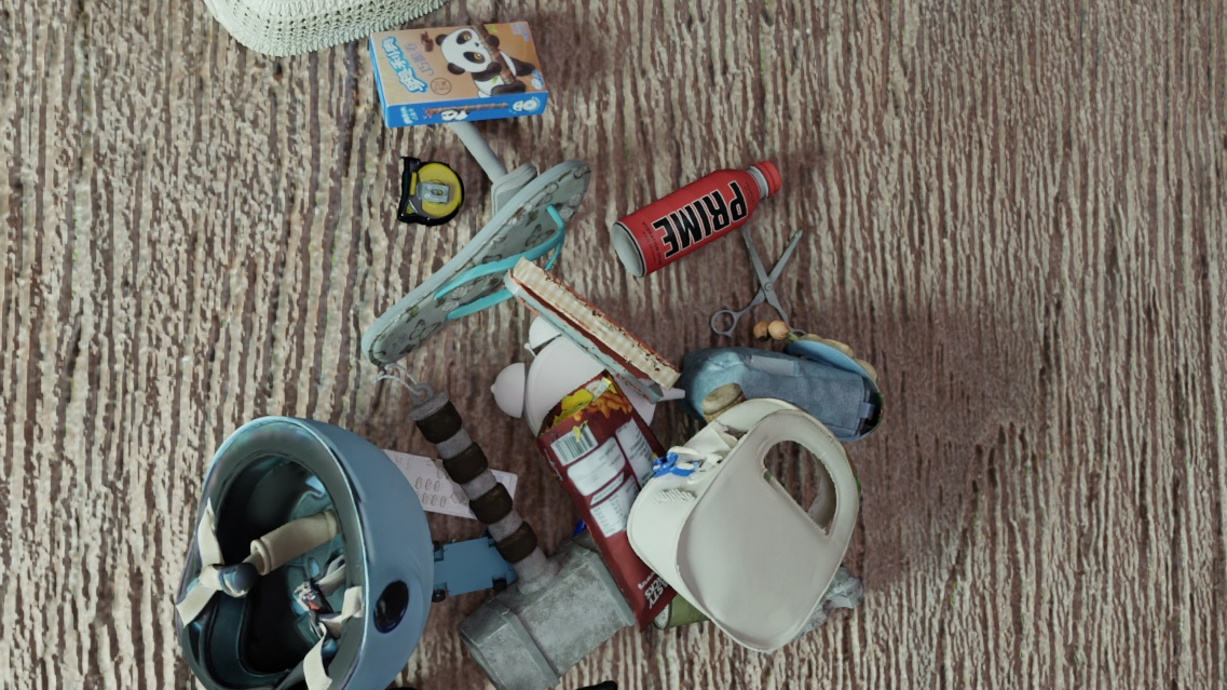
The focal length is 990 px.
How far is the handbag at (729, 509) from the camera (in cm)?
88.1
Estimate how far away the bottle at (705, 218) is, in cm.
98.5
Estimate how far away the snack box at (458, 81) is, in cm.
91.9
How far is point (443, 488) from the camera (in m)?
0.945
